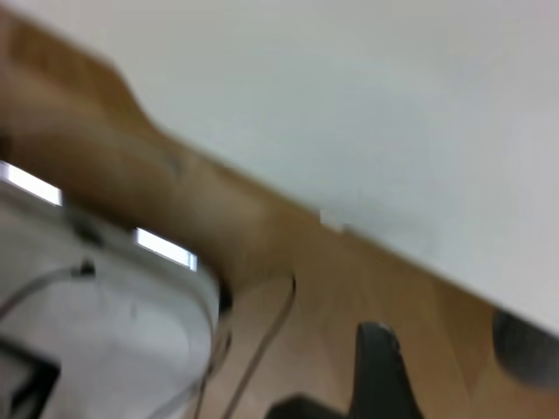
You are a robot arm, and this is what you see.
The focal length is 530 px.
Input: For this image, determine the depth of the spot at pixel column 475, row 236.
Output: 40.1 cm
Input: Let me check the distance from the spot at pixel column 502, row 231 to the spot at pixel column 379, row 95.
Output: 13.8 cm
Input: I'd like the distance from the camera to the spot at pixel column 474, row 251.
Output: 40.2 cm
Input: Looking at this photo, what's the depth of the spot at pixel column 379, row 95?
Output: 38.7 cm
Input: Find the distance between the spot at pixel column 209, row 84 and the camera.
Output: 37.9 cm
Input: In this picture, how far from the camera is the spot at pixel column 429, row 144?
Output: 39.2 cm
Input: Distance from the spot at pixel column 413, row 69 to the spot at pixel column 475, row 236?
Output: 13.2 cm
